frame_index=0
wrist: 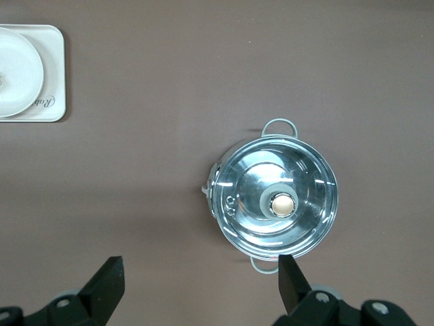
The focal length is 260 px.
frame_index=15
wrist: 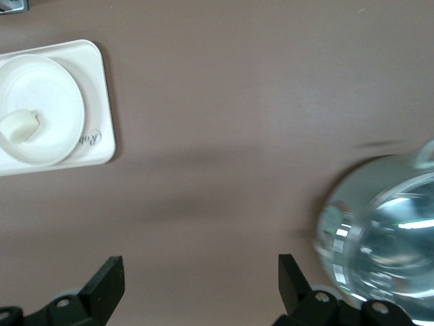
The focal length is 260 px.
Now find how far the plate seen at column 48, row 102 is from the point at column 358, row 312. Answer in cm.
55.9
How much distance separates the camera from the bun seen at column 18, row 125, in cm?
48.2
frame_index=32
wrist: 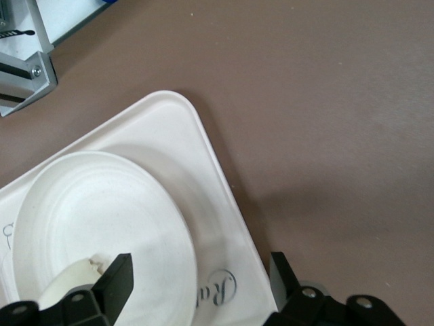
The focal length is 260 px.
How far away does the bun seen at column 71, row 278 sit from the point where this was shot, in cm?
23.5
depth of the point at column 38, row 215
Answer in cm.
25.3
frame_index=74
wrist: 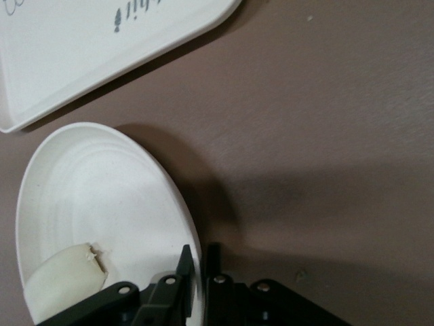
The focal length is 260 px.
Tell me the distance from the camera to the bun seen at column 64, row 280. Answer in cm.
18.5
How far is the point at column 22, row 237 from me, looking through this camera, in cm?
21.6
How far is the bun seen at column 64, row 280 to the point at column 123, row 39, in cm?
17.6
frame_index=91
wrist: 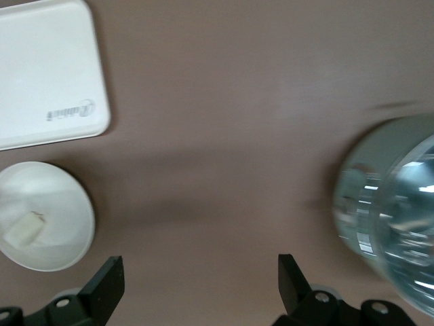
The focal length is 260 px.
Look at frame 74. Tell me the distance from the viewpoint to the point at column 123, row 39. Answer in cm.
18.3
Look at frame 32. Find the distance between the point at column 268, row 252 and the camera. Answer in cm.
20.8
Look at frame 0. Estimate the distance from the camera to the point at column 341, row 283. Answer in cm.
65.2
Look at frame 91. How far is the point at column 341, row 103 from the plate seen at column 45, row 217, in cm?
54.3
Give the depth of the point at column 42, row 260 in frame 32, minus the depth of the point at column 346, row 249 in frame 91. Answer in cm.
-17.7
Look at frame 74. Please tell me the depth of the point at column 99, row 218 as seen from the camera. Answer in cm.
20.0
